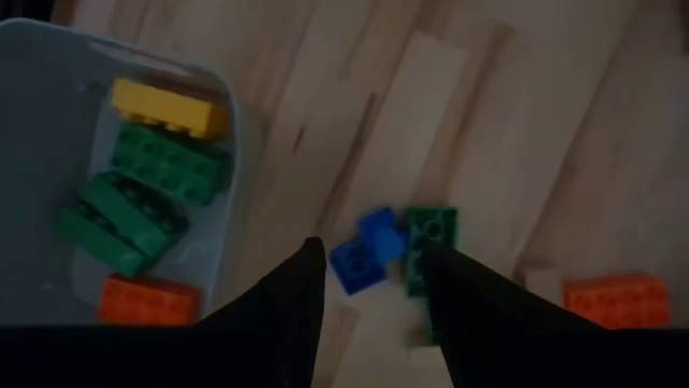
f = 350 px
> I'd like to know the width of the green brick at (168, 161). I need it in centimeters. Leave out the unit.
3.8
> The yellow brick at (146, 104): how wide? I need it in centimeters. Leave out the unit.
2.3
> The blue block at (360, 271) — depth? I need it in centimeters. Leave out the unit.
23.6
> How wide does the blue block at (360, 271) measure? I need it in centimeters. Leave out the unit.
2.9
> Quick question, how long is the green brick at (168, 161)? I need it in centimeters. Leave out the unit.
6.9
